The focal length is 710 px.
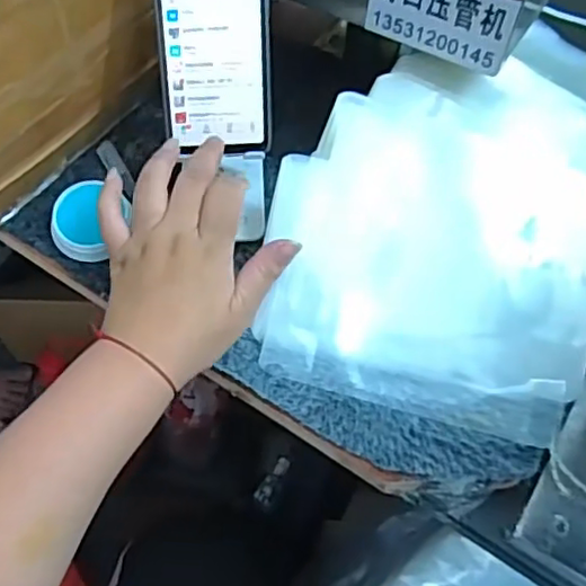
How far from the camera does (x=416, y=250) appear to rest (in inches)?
19.68

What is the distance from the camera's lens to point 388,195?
0.500 metres

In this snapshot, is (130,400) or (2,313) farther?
(2,313)

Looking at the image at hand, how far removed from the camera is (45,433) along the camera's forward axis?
0.391 meters

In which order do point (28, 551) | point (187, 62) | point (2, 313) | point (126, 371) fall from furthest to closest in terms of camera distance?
point (2, 313)
point (187, 62)
point (126, 371)
point (28, 551)

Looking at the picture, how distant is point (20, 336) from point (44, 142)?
571 millimetres

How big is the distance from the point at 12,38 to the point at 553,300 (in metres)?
0.393

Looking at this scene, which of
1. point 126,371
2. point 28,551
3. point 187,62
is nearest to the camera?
point 28,551

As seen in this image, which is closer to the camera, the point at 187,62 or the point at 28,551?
the point at 28,551

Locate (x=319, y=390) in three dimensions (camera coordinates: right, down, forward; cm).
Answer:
(1.6, 6.2, 47.6)

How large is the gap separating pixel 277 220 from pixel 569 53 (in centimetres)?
33.5

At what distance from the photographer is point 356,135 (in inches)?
19.96

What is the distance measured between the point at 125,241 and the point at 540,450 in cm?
28.6

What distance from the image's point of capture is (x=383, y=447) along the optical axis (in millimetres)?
457

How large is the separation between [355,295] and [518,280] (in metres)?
0.108

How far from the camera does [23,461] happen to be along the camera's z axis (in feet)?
1.260

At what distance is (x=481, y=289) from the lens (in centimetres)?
49.8

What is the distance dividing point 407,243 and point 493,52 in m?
0.141

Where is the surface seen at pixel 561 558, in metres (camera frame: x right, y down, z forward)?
(0.149, 0.148, 0.438)

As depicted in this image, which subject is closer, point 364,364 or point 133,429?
point 133,429

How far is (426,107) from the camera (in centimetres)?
52.2

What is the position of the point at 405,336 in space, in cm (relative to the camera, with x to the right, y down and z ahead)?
(7.4, 2.8, 49.2)

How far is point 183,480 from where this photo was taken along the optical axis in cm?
100.0
